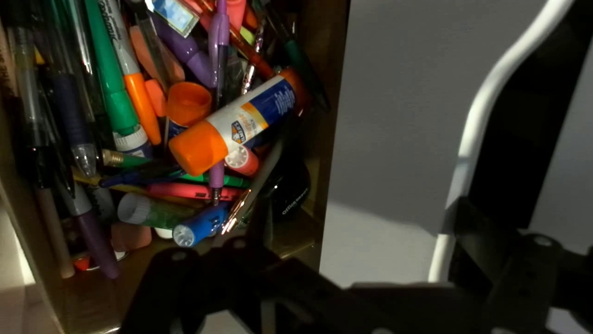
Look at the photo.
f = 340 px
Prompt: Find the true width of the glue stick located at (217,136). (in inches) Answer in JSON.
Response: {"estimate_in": 1.0}

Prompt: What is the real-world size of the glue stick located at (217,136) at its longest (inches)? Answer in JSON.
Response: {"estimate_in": 3.9}

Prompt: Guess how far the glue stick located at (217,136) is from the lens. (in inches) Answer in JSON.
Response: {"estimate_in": 8.1}

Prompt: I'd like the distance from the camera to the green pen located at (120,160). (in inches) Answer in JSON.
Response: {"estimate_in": 8.4}

